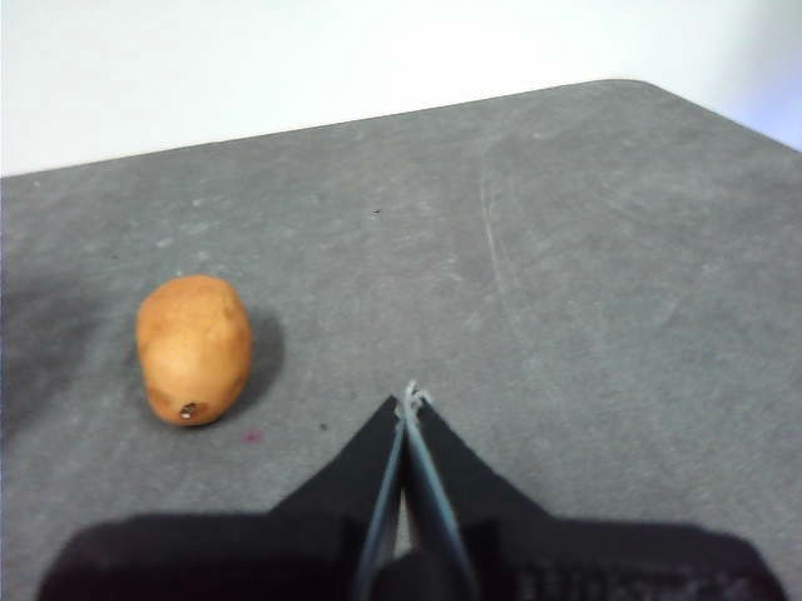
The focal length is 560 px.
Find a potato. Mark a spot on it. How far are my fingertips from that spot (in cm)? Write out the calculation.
Where the fingertips would meet: pixel (410, 407), depth: about 13.4 cm
Potato: pixel (194, 349), depth: about 28.2 cm
Ahead = object depth - fingertip depth = 28.2 - 13.4 = 14.8 cm
Right of the fingertips: about -10.7 cm
Down from the fingertips: about 0.0 cm
Total distance = sqrt(ahead^2 + right^2 + down^2) = sqrt(14.8^2 + (-10.7)^2 + 0.0^2) = 18.3 cm
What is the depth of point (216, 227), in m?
0.51
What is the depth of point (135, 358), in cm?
36.0
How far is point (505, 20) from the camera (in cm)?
68.3
